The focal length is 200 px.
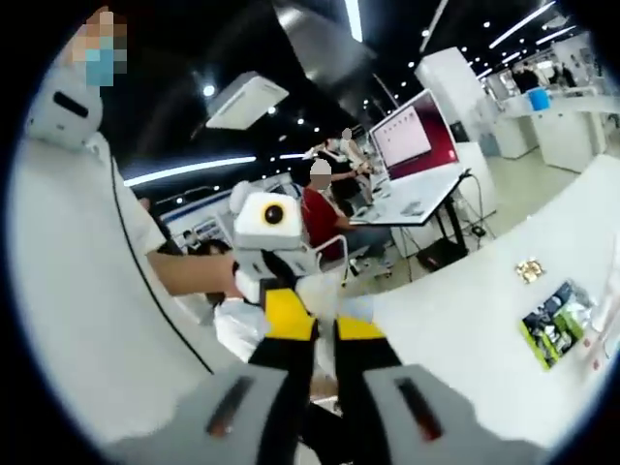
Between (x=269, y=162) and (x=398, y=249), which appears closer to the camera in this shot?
(x=398, y=249)

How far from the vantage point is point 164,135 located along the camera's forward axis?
209.3cm

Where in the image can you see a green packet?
(554, 322)

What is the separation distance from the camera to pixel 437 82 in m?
3.096

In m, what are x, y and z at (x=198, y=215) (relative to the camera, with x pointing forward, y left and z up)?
(4.442, 3.150, 0.302)

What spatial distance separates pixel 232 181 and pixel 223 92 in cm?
376.3

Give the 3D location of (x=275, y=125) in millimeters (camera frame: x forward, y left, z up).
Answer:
(4211, 1090, 2375)

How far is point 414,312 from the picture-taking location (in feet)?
1.282

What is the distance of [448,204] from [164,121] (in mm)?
3195

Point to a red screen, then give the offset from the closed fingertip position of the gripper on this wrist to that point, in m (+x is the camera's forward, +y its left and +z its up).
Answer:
[412, 136], offset (0.440, -0.281, 0.353)

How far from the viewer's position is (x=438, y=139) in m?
0.479

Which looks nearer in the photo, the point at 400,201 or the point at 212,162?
the point at 400,201

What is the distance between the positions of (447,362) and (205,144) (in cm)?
431.3

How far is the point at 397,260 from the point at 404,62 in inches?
181.92

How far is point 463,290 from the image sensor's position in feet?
1.142

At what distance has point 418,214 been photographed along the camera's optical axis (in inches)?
16.44

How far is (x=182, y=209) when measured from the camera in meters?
4.153

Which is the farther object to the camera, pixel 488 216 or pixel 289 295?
pixel 488 216

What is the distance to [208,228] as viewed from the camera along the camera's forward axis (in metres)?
4.545
